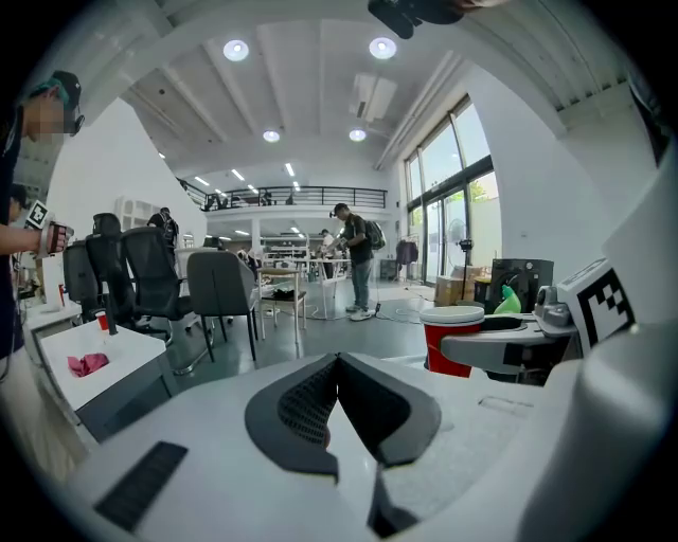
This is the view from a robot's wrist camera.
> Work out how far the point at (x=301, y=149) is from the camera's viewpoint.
about 5.5 m
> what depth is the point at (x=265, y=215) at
about 5.7 m
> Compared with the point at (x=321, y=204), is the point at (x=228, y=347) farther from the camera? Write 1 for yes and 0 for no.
0
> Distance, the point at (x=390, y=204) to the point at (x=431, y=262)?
about 3.0 m
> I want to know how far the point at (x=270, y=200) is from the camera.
about 5.9 m
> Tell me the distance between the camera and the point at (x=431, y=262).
about 4.1 m
